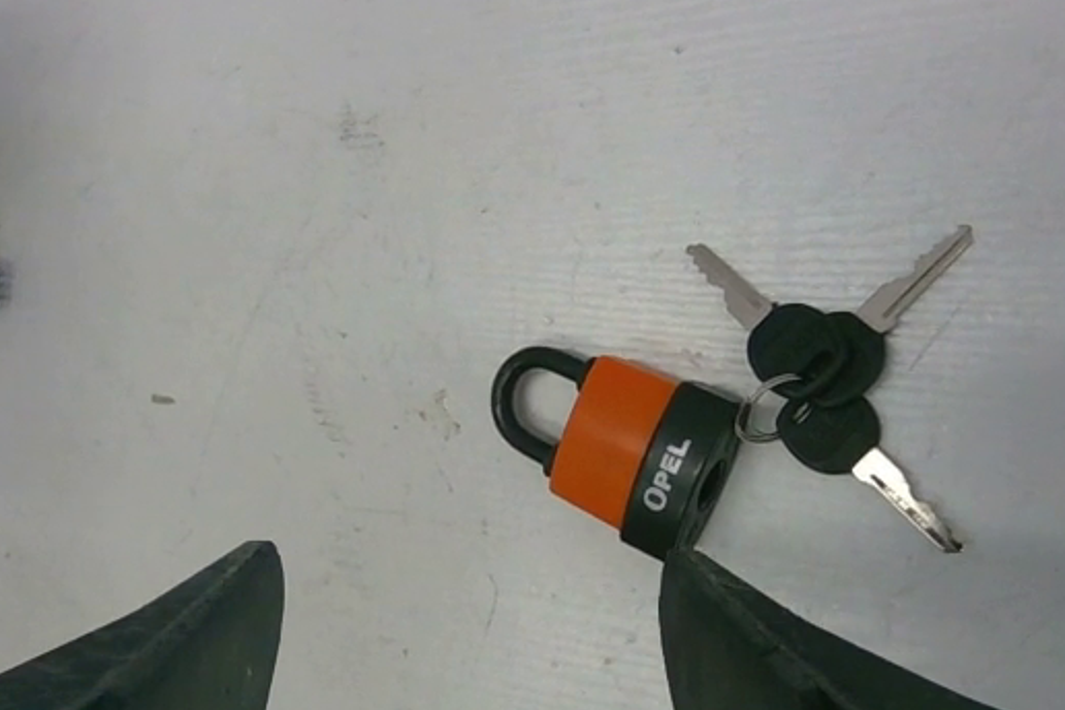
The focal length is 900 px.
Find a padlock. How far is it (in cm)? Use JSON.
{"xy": [636, 465], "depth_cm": 23.3}
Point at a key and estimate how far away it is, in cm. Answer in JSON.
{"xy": [830, 436], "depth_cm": 22.5}
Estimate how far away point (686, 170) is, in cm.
24.4
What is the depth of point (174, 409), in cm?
34.4
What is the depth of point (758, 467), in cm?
24.1
